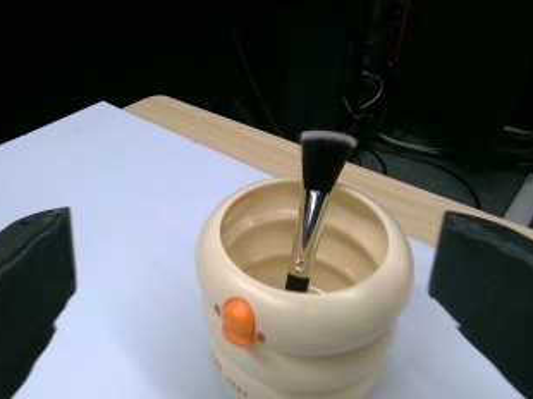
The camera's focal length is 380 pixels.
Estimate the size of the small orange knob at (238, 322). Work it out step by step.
True size ≈ 2.1 cm
Edges: (236, 297), (240, 344)
Size in the image = √((240 - 236)² + (344 - 297)²) = 47 px
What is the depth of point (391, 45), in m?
1.50
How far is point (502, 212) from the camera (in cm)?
127.1
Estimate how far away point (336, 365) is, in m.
0.16
